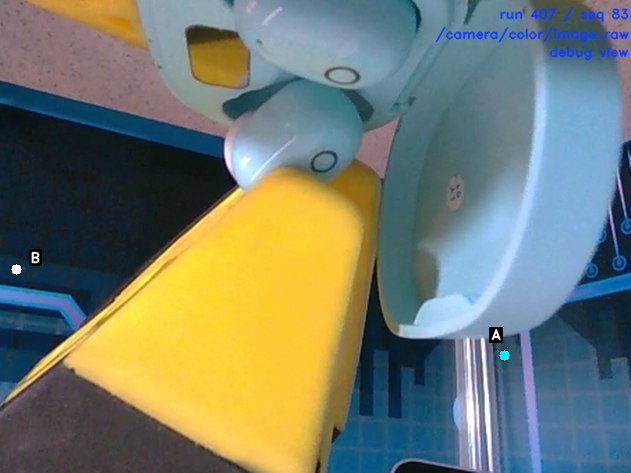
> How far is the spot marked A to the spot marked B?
Roughly 61.8 cm.
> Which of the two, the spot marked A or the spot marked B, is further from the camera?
The spot marked A.
